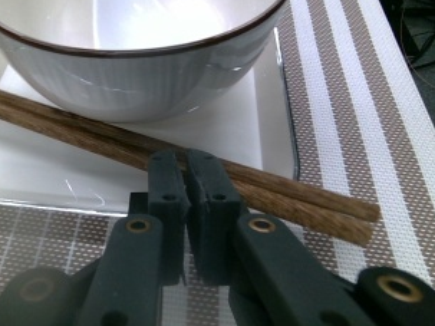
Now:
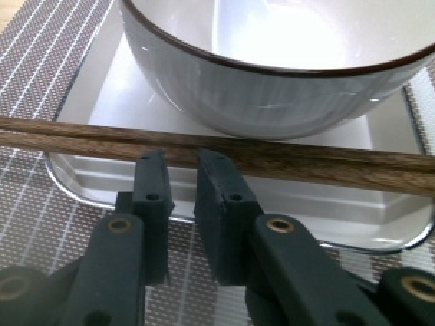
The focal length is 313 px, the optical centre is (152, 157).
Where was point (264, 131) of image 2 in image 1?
[121, 115]
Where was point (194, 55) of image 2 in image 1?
[20, 42]
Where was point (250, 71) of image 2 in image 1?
[71, 55]
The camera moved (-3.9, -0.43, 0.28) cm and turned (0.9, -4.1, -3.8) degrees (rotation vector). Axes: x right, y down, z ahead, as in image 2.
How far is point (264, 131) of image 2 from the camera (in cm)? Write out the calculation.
Same point in image 1: (121, 115)
Lens distortion: small
Corrected for the turn = (121, 115) rotated by (-0.9, 4.1, 3.8) degrees = (146, 119)
Parallax in x = 146 − 264 = -118 px
Pixels from centre = 146 − 152 = -6 px
Depth = (focal length × move right − pixels from centre × move ahead) / parallax = (313 × (-3.9) − (-6) × 0.28) / (-118) = (-1220.7 − (-1.68)) / (-118) = -1219.02 / (-118) = 10.3 cm
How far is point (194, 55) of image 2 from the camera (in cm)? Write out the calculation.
Same point in image 1: (20, 42)
Lens distortion: small
Corrected for the turn = (20, 42) rotated by (-0.9, 4.1, 3.8) degrees = (54, 43)
Parallax in x = 54 − 194 = -140 px
Pixels from centre = 54 − 152 = -98 px
Depth = (focal length × move right − pixels from centre × move ahead) / parallax = (313 × (-3.9) − (-98) × 0.28) / (-140) = (-1220.7 − (-27.44)) / (-140) = -1193.26 / (-140) = 8.5 cm
